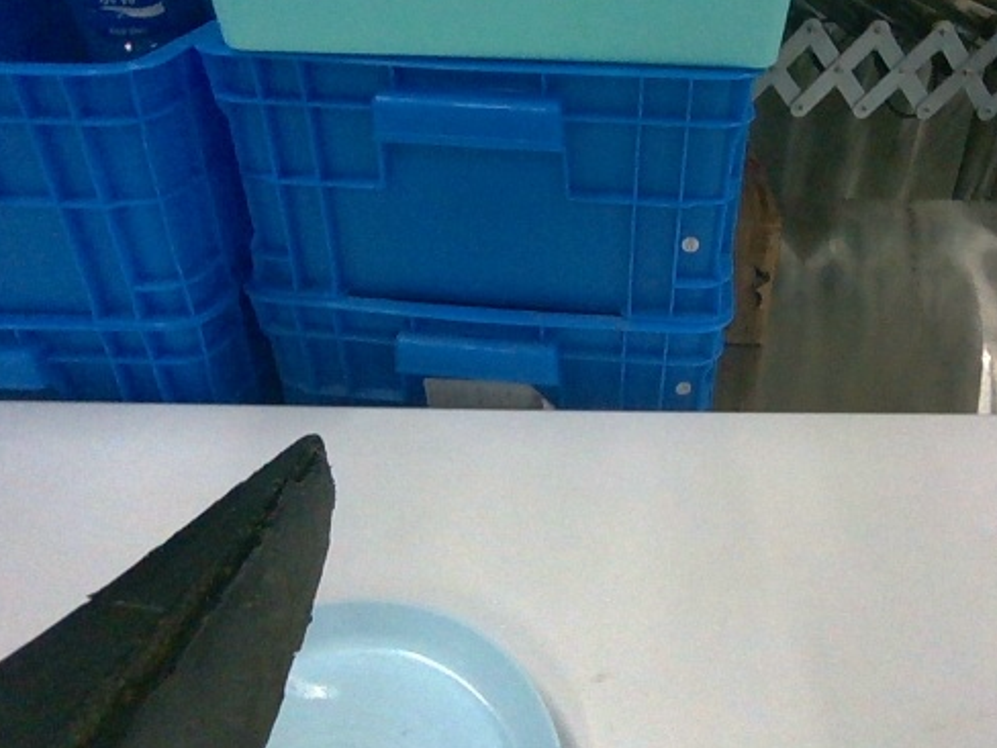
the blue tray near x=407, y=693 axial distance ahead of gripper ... 0.134 meters
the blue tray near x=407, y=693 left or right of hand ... left
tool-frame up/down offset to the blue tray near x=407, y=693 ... down 0.251 meters
